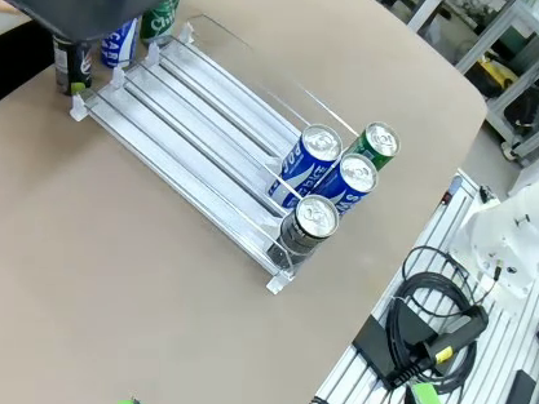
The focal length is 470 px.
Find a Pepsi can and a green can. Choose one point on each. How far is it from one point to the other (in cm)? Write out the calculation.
Pepsi can: pixel (352, 178), depth ≈ 52.9 cm
Green can: pixel (378, 142), depth ≈ 55.9 cm
Offset across the image ≈ 6.8 cm
Depth offset = 55.9 - 52.9 = 3.0 cm
Total distance = √(offset across the image² + depth offset²) = √(6.8² + 3.0²) = 7.4 cm
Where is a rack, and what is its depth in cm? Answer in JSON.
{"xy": [213, 129], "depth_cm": 66.0}
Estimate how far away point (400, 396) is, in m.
0.772
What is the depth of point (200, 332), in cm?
56.7
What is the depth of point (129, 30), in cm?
59.0
